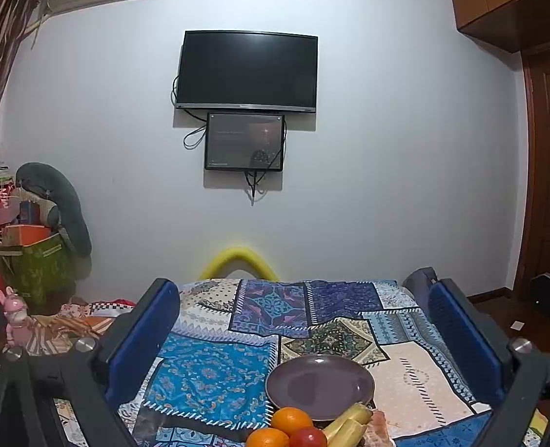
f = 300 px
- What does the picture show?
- A gripper reaches over a patchwork cloth holding a dark round plate and some fruit, with screens on the wall behind.
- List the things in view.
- Plate, fruit, patchwork cloth, two screens, cables, yellow arch, stuffed toy, door, gripper jaws
- Which object has the greater depth, the empty purple plate at <319, 385> or the point at <308, 441>?
- The empty purple plate
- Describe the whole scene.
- A surface covered with a patterned patchwork cloth holds a dark plate, with orange and red round items and yellow ones in front of it. Two dark screens with loose cables hang on a pale wall behind. Gripper jaws with blue pads frame the view, and there is a pile of belongings on the left and a brown door on the right.
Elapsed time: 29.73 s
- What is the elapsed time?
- 29.73 s
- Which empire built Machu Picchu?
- The Inca Empire built Machu Picchu.
